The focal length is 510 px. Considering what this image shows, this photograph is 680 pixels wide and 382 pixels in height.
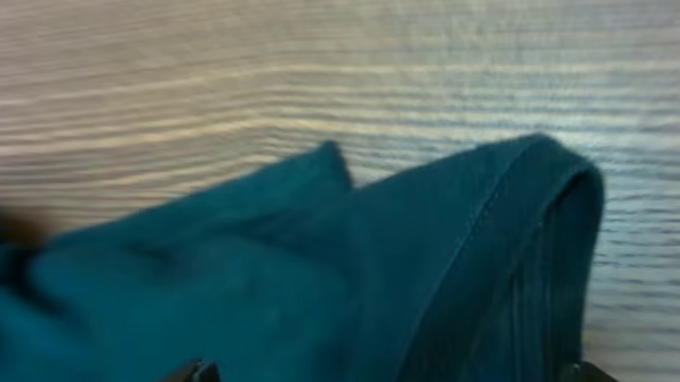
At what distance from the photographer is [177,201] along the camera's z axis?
0.19 metres

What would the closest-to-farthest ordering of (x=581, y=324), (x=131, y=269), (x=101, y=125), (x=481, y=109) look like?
1. (x=581, y=324)
2. (x=481, y=109)
3. (x=131, y=269)
4. (x=101, y=125)

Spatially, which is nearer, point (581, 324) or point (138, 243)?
point (581, 324)

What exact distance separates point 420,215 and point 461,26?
65 mm

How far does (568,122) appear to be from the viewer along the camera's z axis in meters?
0.15

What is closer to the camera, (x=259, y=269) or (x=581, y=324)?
(x=581, y=324)

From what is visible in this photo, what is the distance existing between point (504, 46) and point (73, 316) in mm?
172

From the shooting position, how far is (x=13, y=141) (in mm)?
221

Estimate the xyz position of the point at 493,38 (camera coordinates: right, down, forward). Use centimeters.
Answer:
(4.9, -4.9, 16.1)

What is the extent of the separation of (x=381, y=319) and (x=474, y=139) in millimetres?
62

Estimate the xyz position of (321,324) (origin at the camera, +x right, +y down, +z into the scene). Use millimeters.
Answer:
(-6, 42, 160)

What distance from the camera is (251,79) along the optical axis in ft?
0.62

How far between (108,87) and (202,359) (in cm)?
11.4

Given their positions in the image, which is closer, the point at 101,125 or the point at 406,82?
the point at 406,82

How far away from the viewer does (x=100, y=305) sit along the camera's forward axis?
182 millimetres

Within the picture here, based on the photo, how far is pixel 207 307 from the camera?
17.1cm

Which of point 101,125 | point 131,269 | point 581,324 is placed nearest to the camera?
point 581,324

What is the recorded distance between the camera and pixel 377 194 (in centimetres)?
16.2

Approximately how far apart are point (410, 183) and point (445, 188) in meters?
0.01

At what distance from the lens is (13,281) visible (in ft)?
0.65

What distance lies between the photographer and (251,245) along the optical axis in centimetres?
17.3

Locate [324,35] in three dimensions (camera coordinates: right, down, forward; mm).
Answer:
(-5, -55, 183)

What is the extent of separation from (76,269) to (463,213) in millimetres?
136
